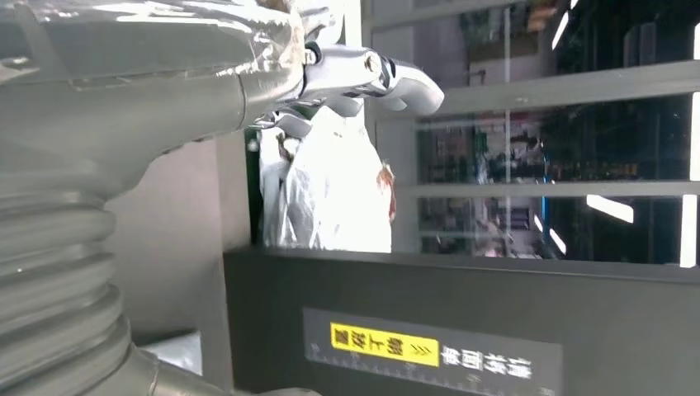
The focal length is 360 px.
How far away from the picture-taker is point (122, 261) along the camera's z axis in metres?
0.24
